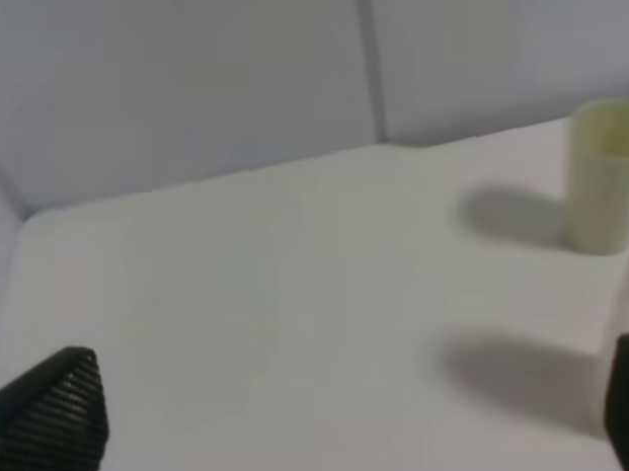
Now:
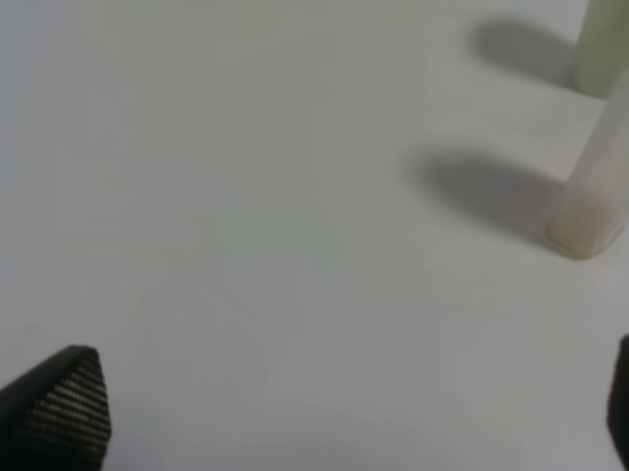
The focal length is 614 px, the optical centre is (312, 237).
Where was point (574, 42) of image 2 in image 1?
[564, 196]
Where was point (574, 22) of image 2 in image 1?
[560, 175]
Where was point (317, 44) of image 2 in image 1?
[315, 243]
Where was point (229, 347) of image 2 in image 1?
out of view
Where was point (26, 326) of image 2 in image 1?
out of view
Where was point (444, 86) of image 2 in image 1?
[446, 269]
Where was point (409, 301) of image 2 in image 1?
out of view
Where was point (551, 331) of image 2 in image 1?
out of view
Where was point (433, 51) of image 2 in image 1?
[428, 231]
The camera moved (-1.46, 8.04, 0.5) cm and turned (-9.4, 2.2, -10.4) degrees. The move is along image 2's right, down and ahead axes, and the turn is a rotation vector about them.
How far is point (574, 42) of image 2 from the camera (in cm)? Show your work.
Match in image 1: (564, 196)
Lens distortion: small
Corrected for the turn = (564, 196) rotated by (9.4, -2.2, 10.4) degrees = (554, 140)
Disparity in y = 140 - 42 = 98 px
Pixels from centre = 140 - 237 = -97 px
Depth = (focal length * move down - pixels from centre * move ahead) / disparity = (614 * 8.04 - (-97) * 0.5) / 98 = (4936.56 - (-48.5)) / 98 = 4985.06 / 98 = 50.9 cm
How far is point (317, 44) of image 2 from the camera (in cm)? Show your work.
Match in image 1: (315, 243)
Lens distortion: small
Corrected for the turn = (315, 243) rotated by (9.4, -2.2, 10.4) degrees = (299, 140)
Disparity in y = 140 - 44 = 96 px
Pixels from centre = 140 - 237 = -97 px
Depth = (focal length * move down - pixels from centre * move ahead) / disparity = (614 * 8.04 - (-97) * 0.5) / 96 = (4936.56 - (-48.5)) / 96 = 4985.06 / 96 = 51.9 cm
